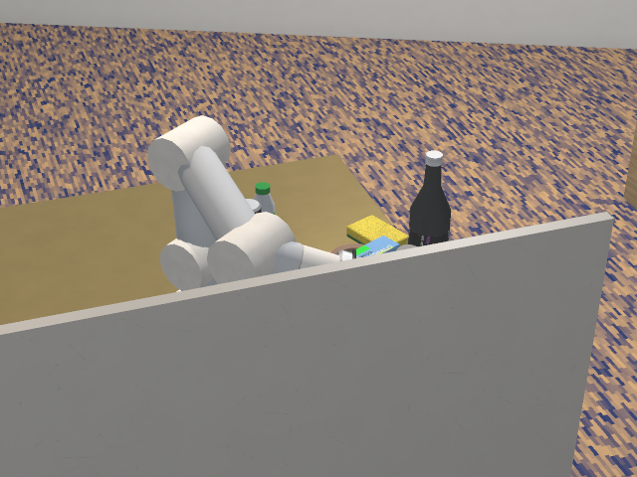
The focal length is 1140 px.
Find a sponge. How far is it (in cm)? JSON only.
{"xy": [373, 231], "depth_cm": 235.6}
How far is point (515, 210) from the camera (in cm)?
390.6
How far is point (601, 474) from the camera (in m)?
2.82
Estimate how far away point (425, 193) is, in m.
2.08
